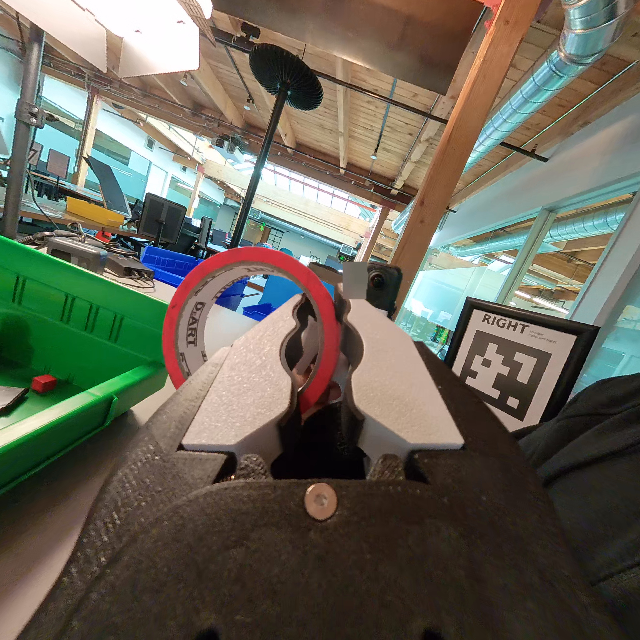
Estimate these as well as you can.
viewer distance to point (625, 361) (feet):
5.5
viewer distance to point (264, 333) (feet):
0.3
viewer distance to point (515, 283) (feet):
9.3
viewer distance to point (574, 248) (feet):
10.6
viewer distance to point (502, 379) (feet):
1.9
